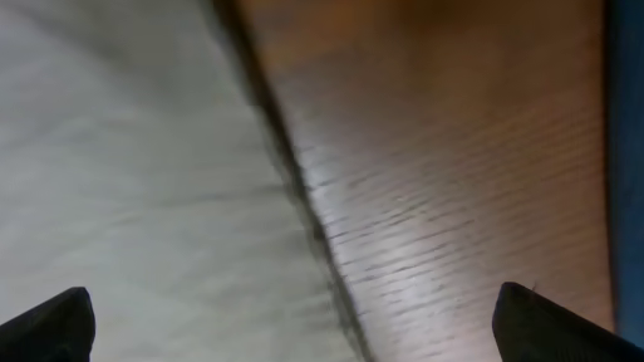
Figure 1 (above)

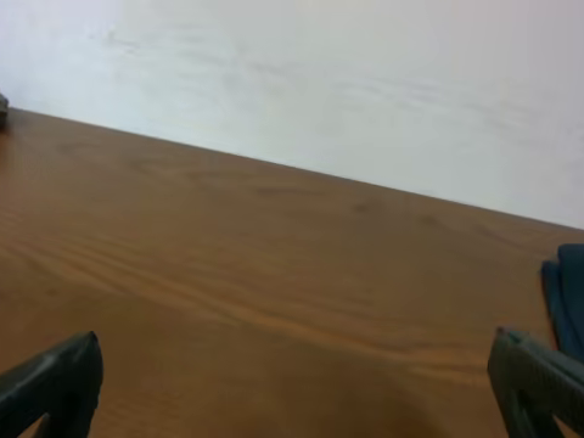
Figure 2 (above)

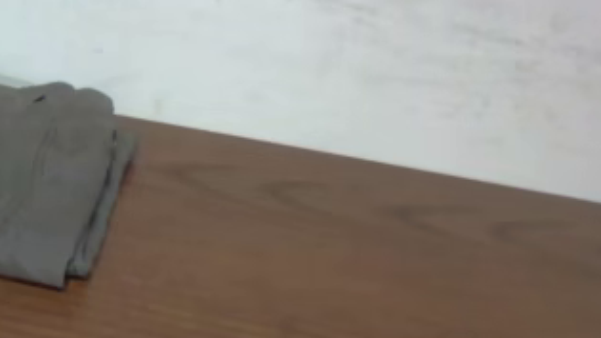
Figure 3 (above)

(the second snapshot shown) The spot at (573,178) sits 529 millimeters from the camera.
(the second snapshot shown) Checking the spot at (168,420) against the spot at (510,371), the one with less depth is the spot at (510,371).
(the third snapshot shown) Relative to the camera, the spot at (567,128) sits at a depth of 636 millimeters.
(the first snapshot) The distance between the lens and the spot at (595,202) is 146 millimeters.
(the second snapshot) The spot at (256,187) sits 543 millimeters from the camera.
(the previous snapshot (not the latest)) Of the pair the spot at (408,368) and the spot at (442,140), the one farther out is the spot at (442,140).
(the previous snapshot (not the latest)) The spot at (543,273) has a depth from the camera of 455 millimeters.
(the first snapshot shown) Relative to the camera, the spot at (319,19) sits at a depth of 118 millimeters.
